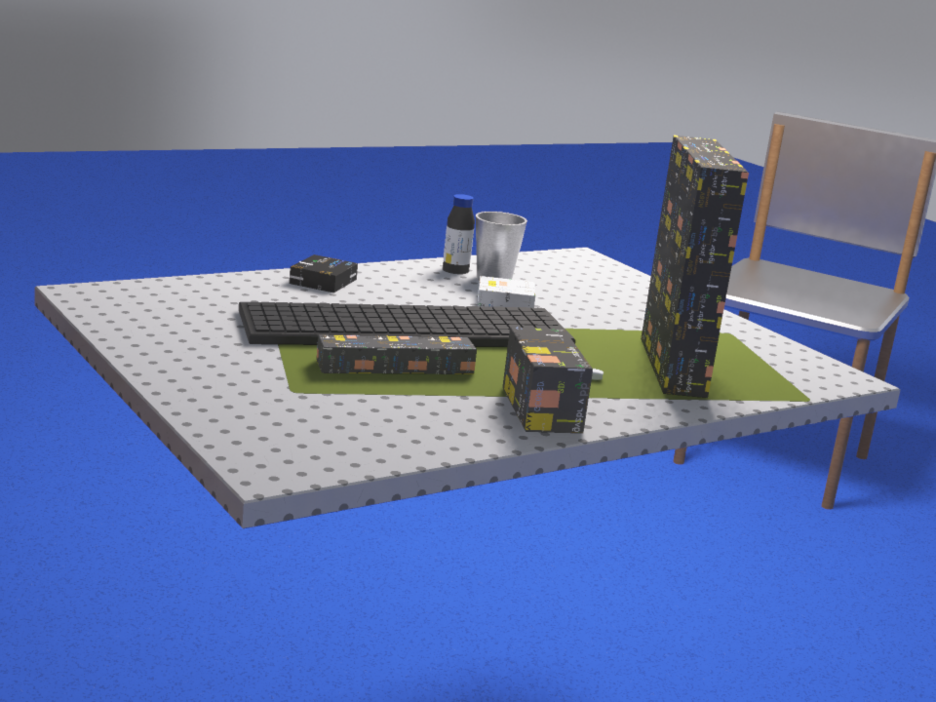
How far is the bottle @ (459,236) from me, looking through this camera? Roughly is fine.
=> Approximately 2.0 metres.
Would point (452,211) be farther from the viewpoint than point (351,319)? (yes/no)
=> Yes.
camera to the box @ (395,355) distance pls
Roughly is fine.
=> Approximately 1.6 metres.
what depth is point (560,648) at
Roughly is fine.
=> Approximately 2.4 metres.
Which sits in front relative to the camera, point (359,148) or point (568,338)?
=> Point (568,338).
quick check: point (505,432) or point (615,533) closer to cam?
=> Point (505,432).
